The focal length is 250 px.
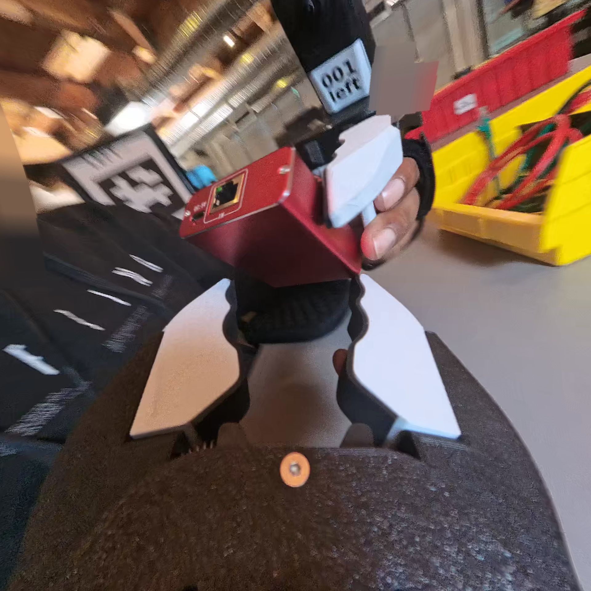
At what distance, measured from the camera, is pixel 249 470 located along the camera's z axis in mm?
49

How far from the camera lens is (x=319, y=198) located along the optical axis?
9.4 cm

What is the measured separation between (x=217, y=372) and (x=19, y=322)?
0.238 m

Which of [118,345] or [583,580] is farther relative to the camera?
[118,345]

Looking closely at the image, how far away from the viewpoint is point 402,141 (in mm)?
133

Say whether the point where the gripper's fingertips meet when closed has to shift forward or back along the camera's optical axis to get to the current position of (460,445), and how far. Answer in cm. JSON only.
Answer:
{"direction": "back", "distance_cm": 8.7}

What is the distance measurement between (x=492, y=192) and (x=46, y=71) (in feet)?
14.915

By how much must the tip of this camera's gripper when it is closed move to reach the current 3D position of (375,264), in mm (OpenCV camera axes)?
(65, -17, 57)

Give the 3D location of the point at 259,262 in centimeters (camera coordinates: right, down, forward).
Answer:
(-1.7, -1.6, 11.7)

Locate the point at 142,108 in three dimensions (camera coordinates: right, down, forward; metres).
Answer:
(-2.127, -2.593, 3.444)

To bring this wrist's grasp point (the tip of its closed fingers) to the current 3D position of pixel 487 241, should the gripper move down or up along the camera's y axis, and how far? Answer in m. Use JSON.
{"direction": "up", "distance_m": 0.055}

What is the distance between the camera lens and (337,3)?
140 mm

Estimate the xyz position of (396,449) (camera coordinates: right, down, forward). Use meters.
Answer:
(0.026, 0.041, 0.065)

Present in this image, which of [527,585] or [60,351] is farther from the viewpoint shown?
[60,351]

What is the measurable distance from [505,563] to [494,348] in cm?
18.7

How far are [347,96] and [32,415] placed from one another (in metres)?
0.323

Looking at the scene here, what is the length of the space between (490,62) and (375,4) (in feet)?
18.700

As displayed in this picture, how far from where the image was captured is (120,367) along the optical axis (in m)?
0.228

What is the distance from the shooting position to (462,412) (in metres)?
0.064

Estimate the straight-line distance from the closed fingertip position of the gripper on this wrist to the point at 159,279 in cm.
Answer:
24.1

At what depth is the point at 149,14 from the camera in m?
3.058

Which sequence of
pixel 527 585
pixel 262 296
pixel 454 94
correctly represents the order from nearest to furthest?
1. pixel 527 585
2. pixel 262 296
3. pixel 454 94

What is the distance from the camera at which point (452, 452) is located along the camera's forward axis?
56 millimetres

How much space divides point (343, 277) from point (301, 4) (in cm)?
16.1

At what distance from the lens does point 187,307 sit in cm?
10.2

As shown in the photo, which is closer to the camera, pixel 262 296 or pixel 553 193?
pixel 553 193

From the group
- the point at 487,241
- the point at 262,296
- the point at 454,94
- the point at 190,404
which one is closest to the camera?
the point at 190,404
